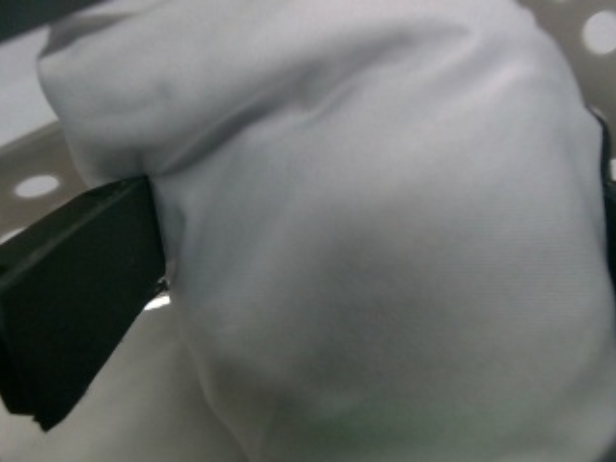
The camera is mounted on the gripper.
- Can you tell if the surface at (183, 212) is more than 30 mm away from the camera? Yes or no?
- yes
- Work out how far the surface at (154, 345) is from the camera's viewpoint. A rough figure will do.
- 106 mm
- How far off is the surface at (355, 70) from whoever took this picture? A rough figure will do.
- 50 mm
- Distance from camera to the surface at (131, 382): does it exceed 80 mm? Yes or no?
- yes
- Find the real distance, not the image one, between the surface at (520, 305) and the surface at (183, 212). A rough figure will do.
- 48 mm
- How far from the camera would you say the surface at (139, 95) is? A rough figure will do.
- 55 mm
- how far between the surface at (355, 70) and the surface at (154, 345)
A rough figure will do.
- 86 mm
